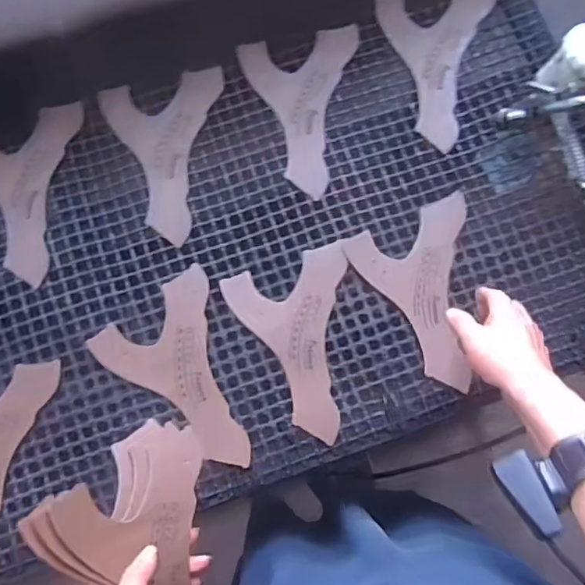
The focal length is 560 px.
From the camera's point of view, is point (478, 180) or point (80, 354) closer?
point (80, 354)

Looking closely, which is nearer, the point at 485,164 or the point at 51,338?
the point at 51,338

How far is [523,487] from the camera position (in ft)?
1.46

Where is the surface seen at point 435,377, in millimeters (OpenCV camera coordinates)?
(169, 102, 648)

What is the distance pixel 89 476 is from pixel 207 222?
1.092 ft

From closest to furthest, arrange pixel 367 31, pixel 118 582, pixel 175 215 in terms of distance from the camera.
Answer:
1. pixel 118 582
2. pixel 175 215
3. pixel 367 31

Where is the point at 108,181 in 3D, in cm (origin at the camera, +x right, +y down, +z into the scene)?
(-23.0, -13.6, 71.7)

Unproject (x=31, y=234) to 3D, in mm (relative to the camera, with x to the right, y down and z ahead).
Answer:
(-316, -68, 685)

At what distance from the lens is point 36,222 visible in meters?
0.69

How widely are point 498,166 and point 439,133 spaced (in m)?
0.09

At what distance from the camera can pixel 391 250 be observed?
0.70 meters

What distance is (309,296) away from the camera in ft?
2.22

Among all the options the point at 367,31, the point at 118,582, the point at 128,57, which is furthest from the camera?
the point at 128,57

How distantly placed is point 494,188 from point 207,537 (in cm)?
71.2

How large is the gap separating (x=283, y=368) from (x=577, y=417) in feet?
1.04

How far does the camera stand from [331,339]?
663 mm

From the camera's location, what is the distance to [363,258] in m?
0.69

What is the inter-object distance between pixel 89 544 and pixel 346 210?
1.558 ft

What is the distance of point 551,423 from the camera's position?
453mm

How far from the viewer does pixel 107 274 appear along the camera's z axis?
2.216ft

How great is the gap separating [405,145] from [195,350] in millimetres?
378

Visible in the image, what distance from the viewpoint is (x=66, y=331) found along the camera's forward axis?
2.144 ft

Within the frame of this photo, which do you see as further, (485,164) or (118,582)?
(485,164)
